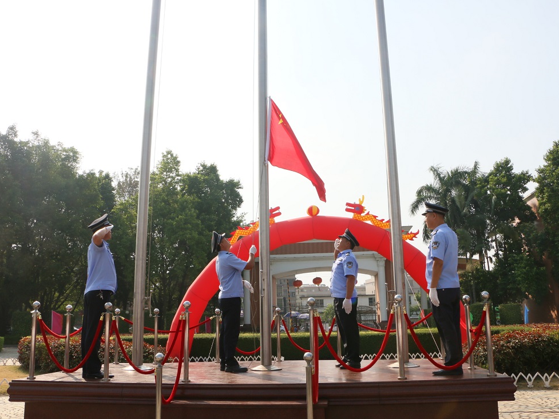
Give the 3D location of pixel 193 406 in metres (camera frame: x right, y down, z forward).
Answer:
(-0.80, 1.84, 4.50)

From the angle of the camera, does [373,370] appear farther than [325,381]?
Yes

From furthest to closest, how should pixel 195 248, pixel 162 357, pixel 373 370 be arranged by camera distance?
pixel 195 248
pixel 373 370
pixel 162 357

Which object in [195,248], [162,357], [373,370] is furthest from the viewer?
[195,248]

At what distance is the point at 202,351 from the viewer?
12771mm

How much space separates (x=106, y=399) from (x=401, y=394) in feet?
9.39

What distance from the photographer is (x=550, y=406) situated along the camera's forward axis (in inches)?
278

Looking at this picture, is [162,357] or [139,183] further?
[139,183]

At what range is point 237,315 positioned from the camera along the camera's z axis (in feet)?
19.0

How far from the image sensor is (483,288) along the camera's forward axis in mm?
26947

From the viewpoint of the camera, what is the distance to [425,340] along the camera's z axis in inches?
511

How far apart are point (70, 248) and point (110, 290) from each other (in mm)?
22317

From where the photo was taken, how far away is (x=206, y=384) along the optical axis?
4689 mm

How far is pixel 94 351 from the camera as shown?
5.26 meters

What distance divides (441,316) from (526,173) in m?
26.6

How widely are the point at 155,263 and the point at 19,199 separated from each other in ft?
24.1

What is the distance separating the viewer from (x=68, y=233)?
2520cm

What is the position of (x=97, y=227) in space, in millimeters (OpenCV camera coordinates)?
(-2074, 202, 5474)

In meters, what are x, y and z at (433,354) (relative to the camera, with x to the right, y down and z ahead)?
(4.13, 3.88, 12.91)

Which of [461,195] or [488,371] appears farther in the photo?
[461,195]

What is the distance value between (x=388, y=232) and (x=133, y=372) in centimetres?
677

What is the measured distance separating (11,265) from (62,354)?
15020 millimetres

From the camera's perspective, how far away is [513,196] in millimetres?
27370
